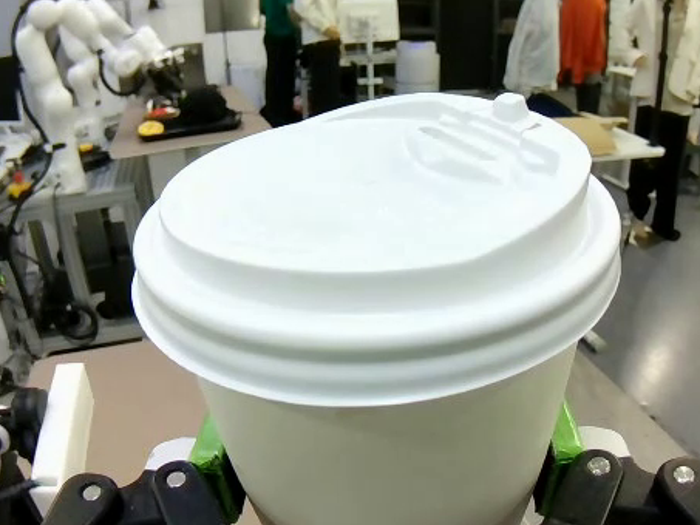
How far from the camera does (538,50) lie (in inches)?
126.28

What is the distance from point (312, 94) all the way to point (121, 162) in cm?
228.6

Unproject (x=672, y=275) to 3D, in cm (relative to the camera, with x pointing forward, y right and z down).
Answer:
(271.9, 174.9, 8.2)

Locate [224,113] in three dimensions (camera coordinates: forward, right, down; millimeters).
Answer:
(2014, -467, -551)

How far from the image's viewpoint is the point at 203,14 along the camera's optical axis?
5648 millimetres

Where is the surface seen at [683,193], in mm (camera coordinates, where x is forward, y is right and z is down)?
(3789, 2560, -513)

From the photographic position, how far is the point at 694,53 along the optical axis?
2.42 metres

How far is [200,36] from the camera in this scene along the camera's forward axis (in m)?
5.72

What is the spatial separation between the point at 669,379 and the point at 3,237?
266.6 cm

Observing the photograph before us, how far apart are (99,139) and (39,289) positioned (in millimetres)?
816

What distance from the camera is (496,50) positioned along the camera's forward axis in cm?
678.2

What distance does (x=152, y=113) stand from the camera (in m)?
2.12

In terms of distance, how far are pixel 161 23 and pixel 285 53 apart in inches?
80.45

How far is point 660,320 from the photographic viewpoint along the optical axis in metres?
2.38

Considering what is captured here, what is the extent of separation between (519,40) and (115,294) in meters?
2.81

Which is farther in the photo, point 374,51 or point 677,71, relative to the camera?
point 374,51

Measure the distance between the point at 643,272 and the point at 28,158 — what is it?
3150mm

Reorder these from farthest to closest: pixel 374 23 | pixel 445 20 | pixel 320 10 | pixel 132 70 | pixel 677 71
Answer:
pixel 445 20 > pixel 374 23 > pixel 320 10 > pixel 677 71 > pixel 132 70

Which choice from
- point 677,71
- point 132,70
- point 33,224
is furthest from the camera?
point 677,71

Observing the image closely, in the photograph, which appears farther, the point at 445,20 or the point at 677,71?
the point at 445,20

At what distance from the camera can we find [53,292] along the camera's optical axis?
2.34 meters

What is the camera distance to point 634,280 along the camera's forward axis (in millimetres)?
2715
